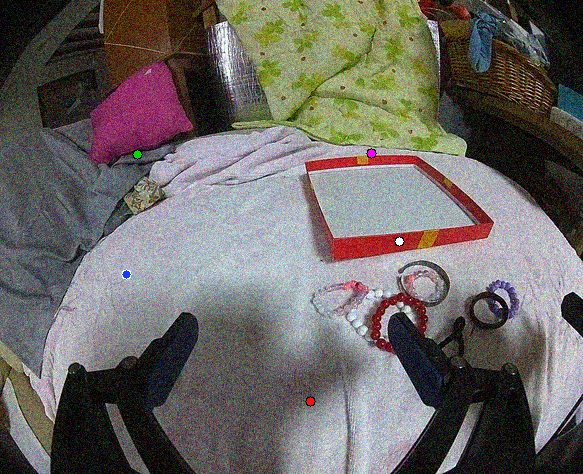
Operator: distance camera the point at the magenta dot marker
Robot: 543 millimeters
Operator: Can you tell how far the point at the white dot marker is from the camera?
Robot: 243 millimeters
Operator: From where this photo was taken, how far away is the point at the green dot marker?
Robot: 551 millimeters
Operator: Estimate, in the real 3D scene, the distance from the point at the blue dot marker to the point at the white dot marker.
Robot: 404 millimeters
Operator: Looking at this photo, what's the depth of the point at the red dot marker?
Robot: 152 millimeters
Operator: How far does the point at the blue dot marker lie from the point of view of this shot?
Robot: 295 millimeters
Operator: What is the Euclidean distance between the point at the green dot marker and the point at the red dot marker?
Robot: 783 millimeters
